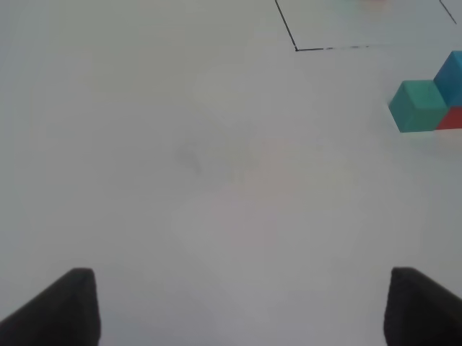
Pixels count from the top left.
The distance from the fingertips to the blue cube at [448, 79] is 41.6 cm.
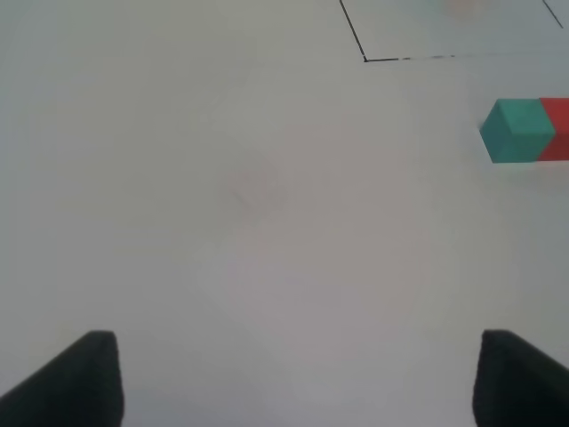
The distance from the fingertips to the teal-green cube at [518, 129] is 39.2 cm.
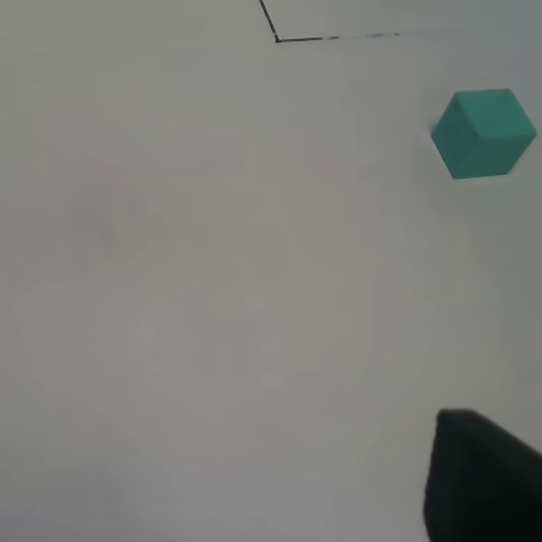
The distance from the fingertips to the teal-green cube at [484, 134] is 39.2 cm.
